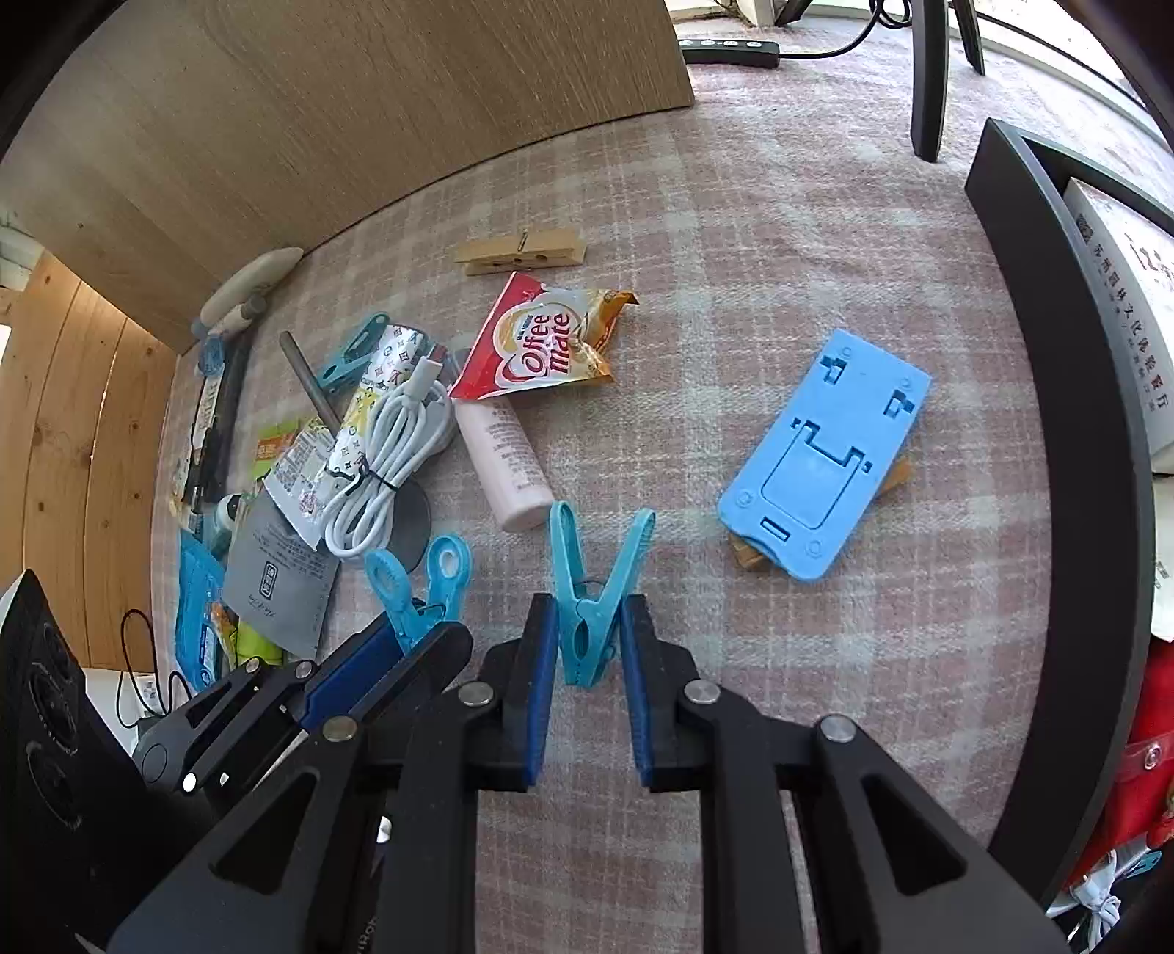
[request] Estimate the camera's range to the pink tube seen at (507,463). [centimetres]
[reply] 14.1
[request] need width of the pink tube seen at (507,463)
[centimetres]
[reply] 2.0
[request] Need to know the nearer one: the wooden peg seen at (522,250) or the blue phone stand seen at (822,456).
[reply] blue phone stand
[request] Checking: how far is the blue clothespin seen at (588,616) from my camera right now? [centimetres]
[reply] 10.8
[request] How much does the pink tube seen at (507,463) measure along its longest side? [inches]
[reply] 1.8
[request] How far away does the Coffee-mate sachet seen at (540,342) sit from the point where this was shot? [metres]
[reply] 0.145
